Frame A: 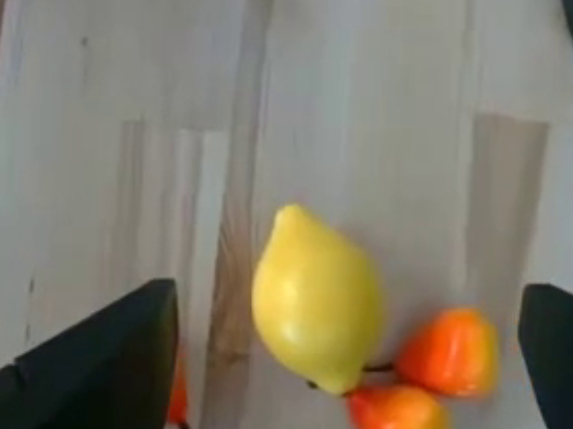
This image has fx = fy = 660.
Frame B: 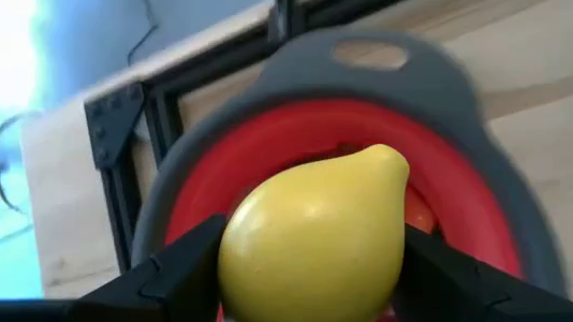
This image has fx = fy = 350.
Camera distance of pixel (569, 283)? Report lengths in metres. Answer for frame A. About 0.261 m.
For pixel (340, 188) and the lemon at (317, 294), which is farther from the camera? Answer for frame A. Pixel (340, 188).
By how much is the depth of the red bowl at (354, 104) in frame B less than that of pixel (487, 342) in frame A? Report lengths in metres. 0.057 m.
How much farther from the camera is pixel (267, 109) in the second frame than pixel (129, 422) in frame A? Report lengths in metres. 0.098 m.
